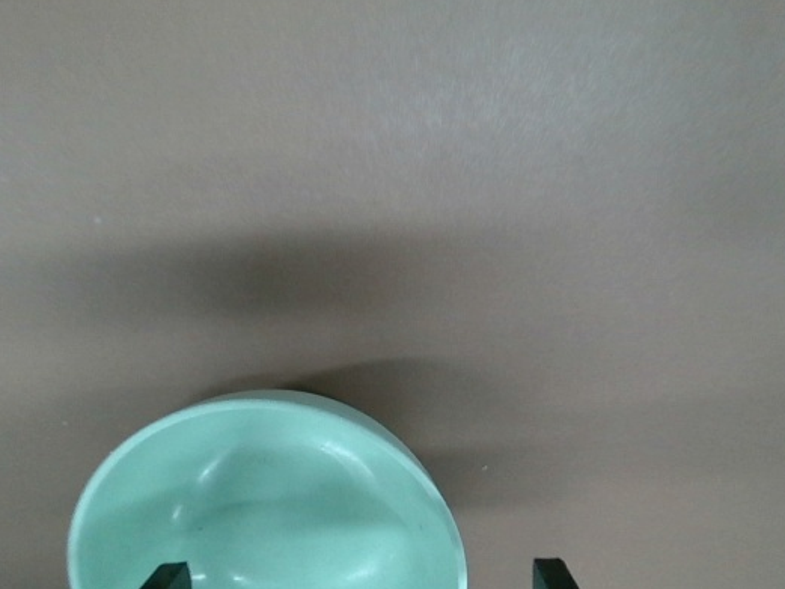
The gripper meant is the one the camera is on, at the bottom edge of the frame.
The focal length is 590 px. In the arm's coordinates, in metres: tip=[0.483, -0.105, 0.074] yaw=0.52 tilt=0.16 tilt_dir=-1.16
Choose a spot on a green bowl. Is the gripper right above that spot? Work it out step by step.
Green bowl: pixel (312, 529)
Spot straight below the gripper: (373, 473)
Offset right in the picture ~ -0.025 m
Offset up in the picture ~ -0.026 m
Picture right, in the arm's axes = (cos(yaw), sin(yaw)) = (cos(0.52), sin(0.52)) = (0.868, 0.497)
Picture up, in the arm's axes = (-sin(yaw), cos(yaw)) = (-0.497, 0.868)
Move = offset right * picture right + offset up * picture up = -0.025 * (0.868, 0.497) + (-0.026) * (-0.497, 0.868) = (-0.009, -0.035) m
New position = tip + move = (0.483, -0.105) + (-0.009, -0.035) = (0.474, -0.140) m
Distance to move = sqrt((-0.009)**2 + (-0.035)**2) = 0.036 m
Lined up (within 0.02 m)? 0.036 >= 0.02, so no
